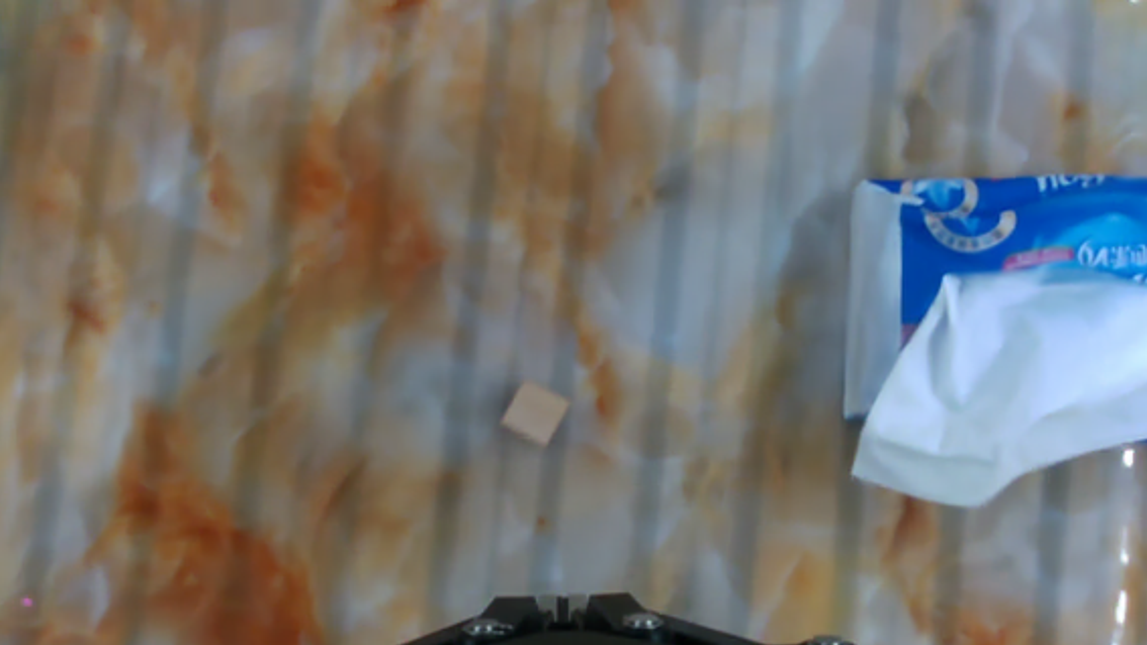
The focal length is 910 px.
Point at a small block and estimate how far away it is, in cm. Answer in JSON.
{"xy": [533, 417], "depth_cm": 35.2}
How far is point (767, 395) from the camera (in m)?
0.370
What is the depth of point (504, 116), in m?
0.381
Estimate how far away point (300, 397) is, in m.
0.373
